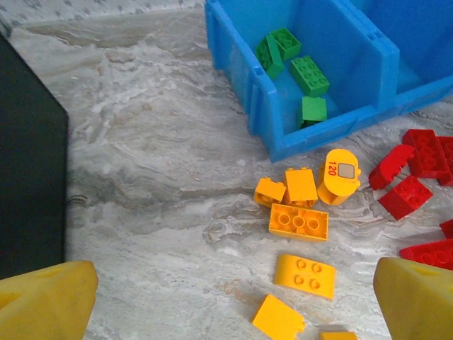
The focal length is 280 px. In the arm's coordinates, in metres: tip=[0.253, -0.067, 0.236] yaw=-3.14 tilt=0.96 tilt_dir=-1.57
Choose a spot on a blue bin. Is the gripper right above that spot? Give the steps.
Blue bin: at (383, 52)
Spot straight below the gripper: (232, 308)
Offset right in the picture ≈ 0.164 m
Offset up in the picture ≈ 0.246 m
Picture right, in the arm's axes = (cos(yaw), sin(yaw)) = (cos(-3.14), sin(-3.14)) = (-1.000, -0.002)
Picture up, in the arm's axes = (-sin(yaw), cos(yaw)) = (0.002, -1.000)
Move = offset right · picture right + offset up · picture up = 0.164 · (-1.000, -0.002) + 0.246 · (0.002, -1.000) = (-0.164, -0.246) m
Target = tip + move = (0.253, -0.067) + (-0.164, -0.246) = (0.089, -0.313) m
Distance to move = √((-0.164)² + (-0.246)²) = 0.296 m
Lined up (within 0.02 m)? 0.296 ≥ 0.02, so no
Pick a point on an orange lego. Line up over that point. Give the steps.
Orange lego: at (298, 273)
Spot straight below the gripper: (232, 308)
Offset right in the picture ≈ 0.068 m
Offset up in the picture ≈ 0.033 m
Picture right, in the arm's axes = (cos(yaw), sin(yaw)) = (cos(-3.14), sin(-3.14)) = (-1.000, -0.002)
Picture up, in the arm's axes = (-sin(yaw), cos(yaw)) = (0.002, -1.000)
Move = offset right · picture right + offset up · picture up = 0.068 · (-1.000, -0.002) + 0.033 · (0.002, -1.000) = (-0.068, -0.033) m
Target = tip + move = (0.253, -0.067) + (-0.068, -0.033) = (0.185, -0.100) m
Distance to move = √((-0.068)² + (-0.033)²) = 0.076 m
Already lined up (within 0.02 m)? 0.076 ≥ 0.02, so no
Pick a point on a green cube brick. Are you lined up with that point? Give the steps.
Green cube brick: at (267, 54)
Spot straight below the gripper: (232, 308)
Offset right in the picture ≈ 0.053 m
Offset up in the picture ≈ 0.344 m
Picture right, in the arm's axes = (cos(yaw), sin(yaw)) = (cos(-3.14), sin(-3.14)) = (-1.000, -0.002)
Picture up, in the arm's axes = (-sin(yaw), cos(yaw)) = (0.002, -1.000)
Move = offset right · picture right + offset up · picture up = 0.053 · (-1.000, -0.002) + 0.344 · (0.002, -1.000) = (-0.052, -0.344) m
Target = tip + move = (0.253, -0.067) + (-0.052, -0.344) = (0.201, -0.411) m
Distance to move = √((-0.052)² + (-0.344)²) = 0.348 m
Lined up (within 0.02 m)? 0.348 ≥ 0.02, so no
